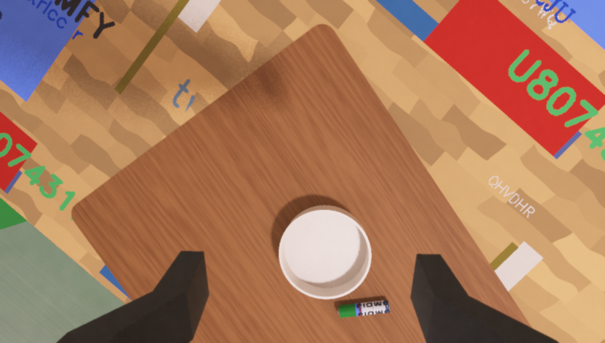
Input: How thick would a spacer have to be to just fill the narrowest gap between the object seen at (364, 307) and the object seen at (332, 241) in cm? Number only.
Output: 1.6
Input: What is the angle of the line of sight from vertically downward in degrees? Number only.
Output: 9
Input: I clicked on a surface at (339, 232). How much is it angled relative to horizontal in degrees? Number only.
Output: 0
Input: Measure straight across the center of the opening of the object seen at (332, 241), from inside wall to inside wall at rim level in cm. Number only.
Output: 7.3
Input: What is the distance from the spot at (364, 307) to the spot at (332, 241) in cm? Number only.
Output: 6.4
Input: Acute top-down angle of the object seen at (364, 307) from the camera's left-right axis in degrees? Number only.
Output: 9
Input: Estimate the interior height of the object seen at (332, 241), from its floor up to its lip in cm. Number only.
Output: 1.6
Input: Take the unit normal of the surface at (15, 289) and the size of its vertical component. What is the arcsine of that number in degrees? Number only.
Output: 0
